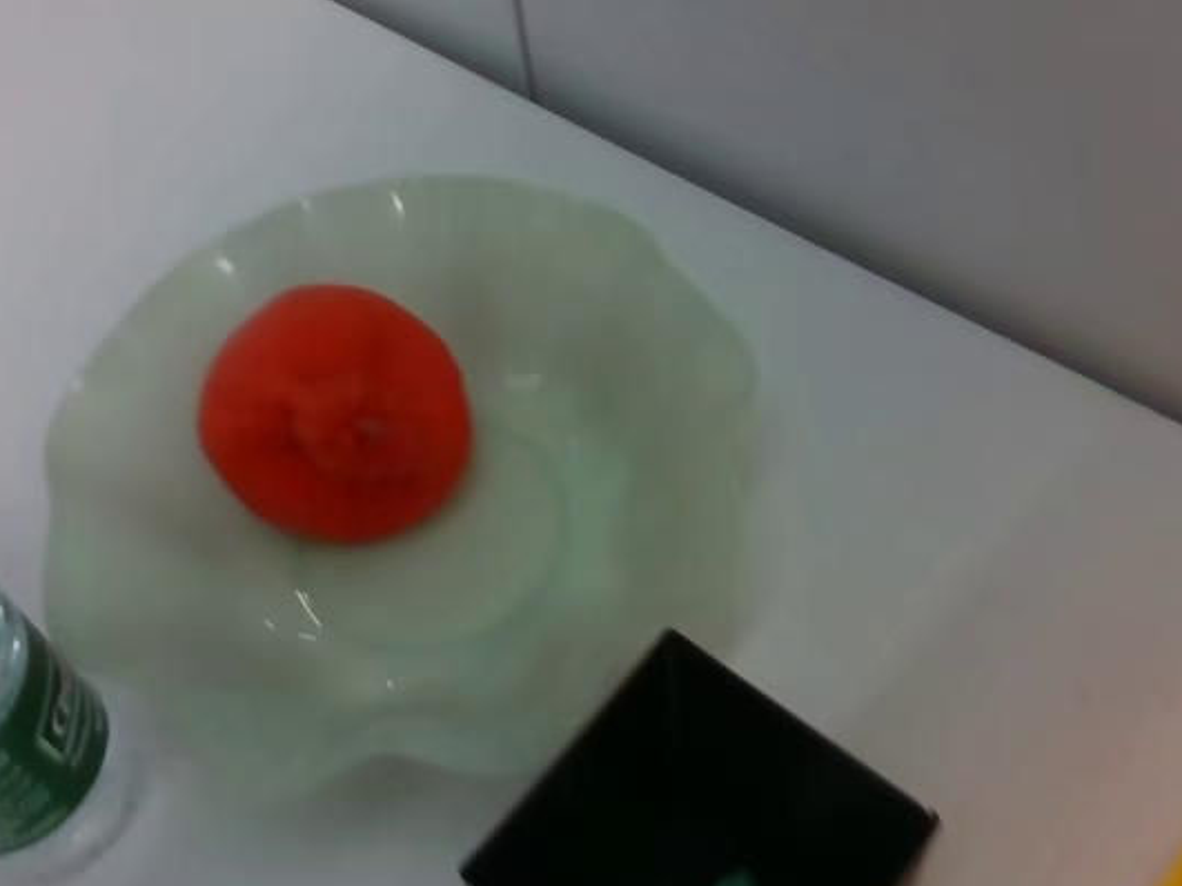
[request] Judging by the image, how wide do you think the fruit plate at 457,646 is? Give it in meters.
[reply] roughly 0.216 meters
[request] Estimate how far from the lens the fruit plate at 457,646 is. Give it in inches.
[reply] 16.7 inches, roughly.
